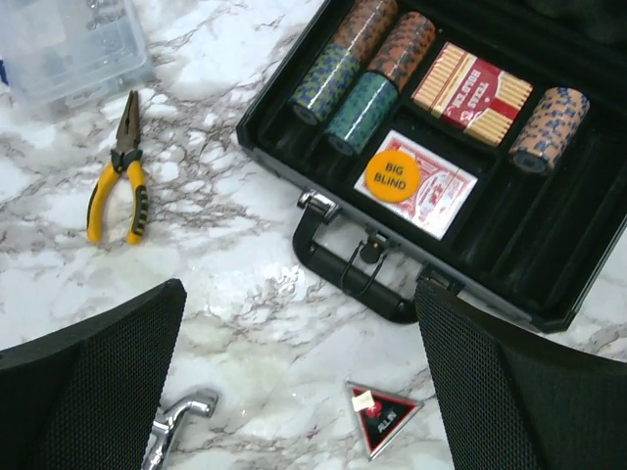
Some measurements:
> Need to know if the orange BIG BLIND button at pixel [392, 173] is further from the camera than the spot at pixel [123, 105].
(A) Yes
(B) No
B
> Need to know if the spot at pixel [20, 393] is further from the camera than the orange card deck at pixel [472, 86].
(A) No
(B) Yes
A
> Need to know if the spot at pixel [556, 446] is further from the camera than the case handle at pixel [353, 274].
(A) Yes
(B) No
B
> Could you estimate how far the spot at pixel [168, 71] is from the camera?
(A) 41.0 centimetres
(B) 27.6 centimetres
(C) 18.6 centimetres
A
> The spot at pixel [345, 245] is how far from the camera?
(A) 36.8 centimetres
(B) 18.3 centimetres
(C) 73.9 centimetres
A
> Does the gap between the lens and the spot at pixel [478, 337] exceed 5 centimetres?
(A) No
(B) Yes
B
